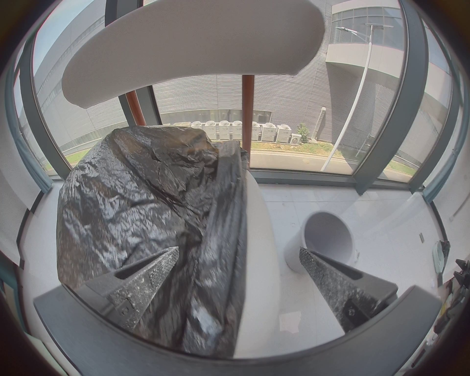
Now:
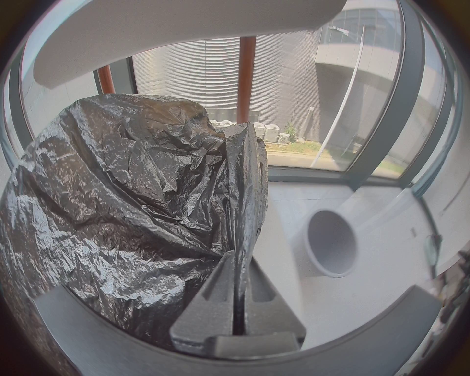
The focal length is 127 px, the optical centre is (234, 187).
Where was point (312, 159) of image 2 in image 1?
[324, 160]
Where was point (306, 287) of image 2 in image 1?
[303, 281]
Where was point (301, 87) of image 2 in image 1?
[312, 88]
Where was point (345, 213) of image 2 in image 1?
[352, 214]
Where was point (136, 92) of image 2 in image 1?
[154, 93]
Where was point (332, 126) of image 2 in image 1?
[344, 127]
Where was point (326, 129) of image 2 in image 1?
[338, 130]
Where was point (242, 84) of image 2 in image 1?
[247, 97]
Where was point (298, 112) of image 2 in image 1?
[309, 113]
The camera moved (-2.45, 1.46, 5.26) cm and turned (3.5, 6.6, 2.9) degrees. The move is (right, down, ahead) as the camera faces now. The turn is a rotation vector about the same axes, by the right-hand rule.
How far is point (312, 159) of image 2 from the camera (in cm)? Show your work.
Same point in image 1: (324, 160)
Lens distortion: too large to triangulate
Estimated depth: about 78.3 cm
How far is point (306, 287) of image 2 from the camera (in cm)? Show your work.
Same point in image 1: (303, 281)
Lens distortion: too large to triangulate
Estimated depth: about 40.3 cm
